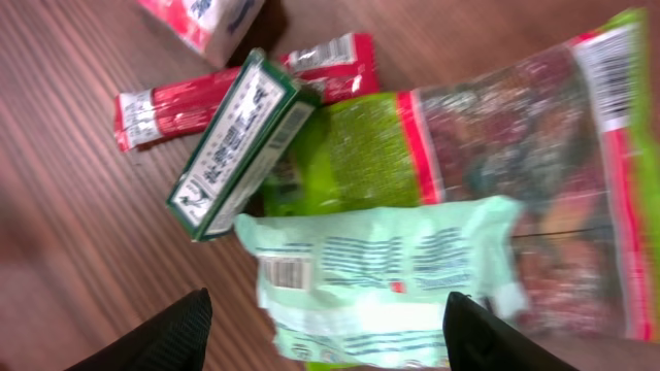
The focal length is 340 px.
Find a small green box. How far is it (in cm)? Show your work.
Pixel: (266, 107)
Endpoints: (206, 130), (266, 173)
Size in the image = √((266 - 206)² + (173 - 130)²) = 74 px
Actual size ≈ 3.5 cm
Distance from the camera = focal length × actual size / size in the image = 340 × 3.5 / 74 = 16.1 cm
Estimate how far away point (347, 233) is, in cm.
15.2
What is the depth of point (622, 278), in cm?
13.2
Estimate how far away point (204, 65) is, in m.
0.192
